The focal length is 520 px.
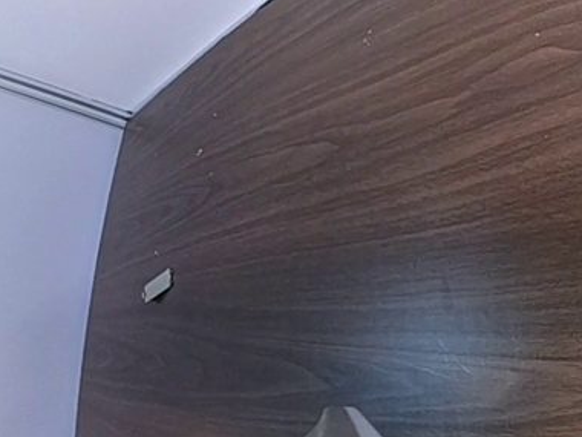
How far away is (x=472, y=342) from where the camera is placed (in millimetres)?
269

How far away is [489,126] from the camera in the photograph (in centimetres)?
30.0

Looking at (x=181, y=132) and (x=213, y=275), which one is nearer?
(x=213, y=275)

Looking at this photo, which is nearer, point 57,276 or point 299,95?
point 299,95

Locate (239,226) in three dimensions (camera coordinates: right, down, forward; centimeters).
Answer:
(-4.9, 0.7, 50.1)

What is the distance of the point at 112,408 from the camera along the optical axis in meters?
0.658

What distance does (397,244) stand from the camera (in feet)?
1.097

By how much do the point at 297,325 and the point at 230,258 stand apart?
132 mm

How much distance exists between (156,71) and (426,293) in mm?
685

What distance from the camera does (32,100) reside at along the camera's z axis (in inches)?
35.43

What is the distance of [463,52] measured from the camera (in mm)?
332

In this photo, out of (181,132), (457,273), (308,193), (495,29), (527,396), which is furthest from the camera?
(181,132)

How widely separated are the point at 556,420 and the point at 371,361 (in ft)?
0.438

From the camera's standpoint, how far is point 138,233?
2.387ft

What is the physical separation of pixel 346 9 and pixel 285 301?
10.69 inches

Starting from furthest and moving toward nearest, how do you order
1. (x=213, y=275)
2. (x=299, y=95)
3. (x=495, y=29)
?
(x=213, y=275) → (x=299, y=95) → (x=495, y=29)

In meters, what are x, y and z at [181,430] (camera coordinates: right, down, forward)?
(-0.115, 0.214, 0.495)

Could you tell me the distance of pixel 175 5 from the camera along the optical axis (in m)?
0.669

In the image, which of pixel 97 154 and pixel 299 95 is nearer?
pixel 299 95

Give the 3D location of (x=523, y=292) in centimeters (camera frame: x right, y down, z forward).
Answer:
(12.2, 3.7, 25.4)

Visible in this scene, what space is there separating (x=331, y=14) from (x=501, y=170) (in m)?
0.269

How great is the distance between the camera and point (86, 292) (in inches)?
35.56

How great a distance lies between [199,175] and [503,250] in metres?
0.410
